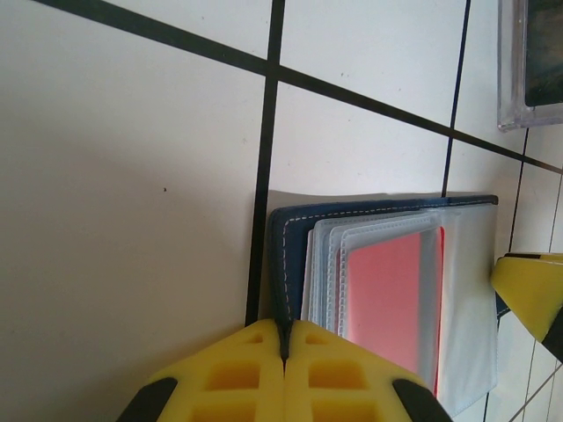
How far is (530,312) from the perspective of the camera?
0.506ft

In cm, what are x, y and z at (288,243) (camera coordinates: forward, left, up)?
(9.4, -0.2, -0.8)

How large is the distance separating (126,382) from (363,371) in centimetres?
5.1

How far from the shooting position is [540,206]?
0.831 feet

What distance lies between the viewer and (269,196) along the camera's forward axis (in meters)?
0.094

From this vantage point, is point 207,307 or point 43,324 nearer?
point 43,324

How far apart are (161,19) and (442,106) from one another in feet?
0.392

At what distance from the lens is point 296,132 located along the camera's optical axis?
0.097 meters

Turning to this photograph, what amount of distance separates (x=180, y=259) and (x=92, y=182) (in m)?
0.025

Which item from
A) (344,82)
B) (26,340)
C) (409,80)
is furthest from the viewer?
(409,80)

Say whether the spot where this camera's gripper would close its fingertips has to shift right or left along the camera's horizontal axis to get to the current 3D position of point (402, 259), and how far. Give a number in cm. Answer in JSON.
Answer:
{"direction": "right", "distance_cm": 4.3}

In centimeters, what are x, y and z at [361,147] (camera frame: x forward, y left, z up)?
(11.5, -2.7, 2.2)

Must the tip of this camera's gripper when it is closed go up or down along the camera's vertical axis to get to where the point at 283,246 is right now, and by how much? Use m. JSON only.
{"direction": "up", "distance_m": 0.025}

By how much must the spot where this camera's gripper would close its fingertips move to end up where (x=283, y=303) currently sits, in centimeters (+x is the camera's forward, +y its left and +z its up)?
(0.1, 0.0, 1.0)

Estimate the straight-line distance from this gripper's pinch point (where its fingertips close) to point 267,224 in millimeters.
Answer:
31

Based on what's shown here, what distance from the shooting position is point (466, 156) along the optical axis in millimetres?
166

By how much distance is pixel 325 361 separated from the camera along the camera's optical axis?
0.071 meters

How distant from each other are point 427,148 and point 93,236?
12.5 cm

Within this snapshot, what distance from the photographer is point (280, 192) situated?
9.6 centimetres

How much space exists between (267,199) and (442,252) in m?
0.091

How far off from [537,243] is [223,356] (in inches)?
11.01

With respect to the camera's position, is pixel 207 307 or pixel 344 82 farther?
pixel 344 82

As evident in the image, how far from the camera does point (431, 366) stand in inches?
5.92

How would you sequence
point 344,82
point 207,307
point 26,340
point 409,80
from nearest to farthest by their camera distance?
point 26,340 < point 207,307 < point 344,82 < point 409,80

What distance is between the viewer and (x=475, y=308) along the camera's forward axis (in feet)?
0.578

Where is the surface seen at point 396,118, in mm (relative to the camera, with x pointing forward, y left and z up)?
(126, -42, 34)

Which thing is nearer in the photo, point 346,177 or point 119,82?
point 119,82
